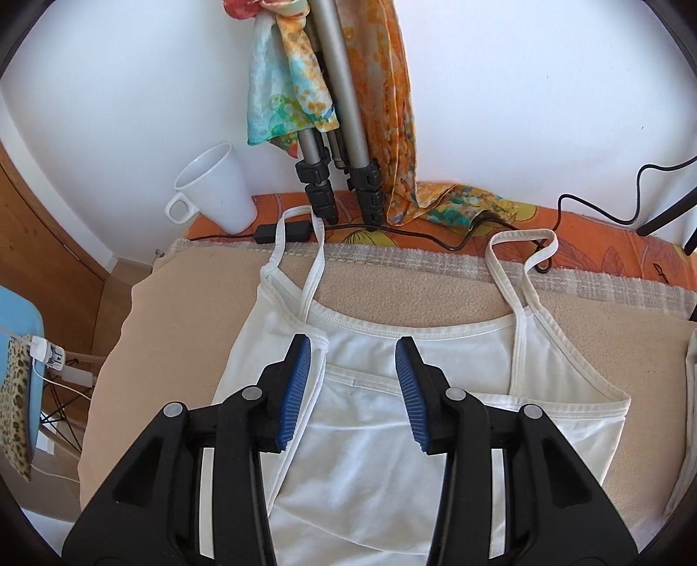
**Guess how far the spot at pixel column 372, row 452 is from the lens. I need it in mm.**
143 millimetres.

**Check the photo: how much farther is the spot at pixel column 243, row 291 than the spot at pixel column 351, row 421? I need it in mm.**
92 millimetres.

**Determine whether the spot at pixel column 442, row 257 is positioned farther from the camera than the spot at pixel column 357, row 411. Write 1 for yes and 0 for no.**
1

**So how far away from us is the spot at pixel column 448, row 104 in this picture? I need it in mm.**
184 millimetres.

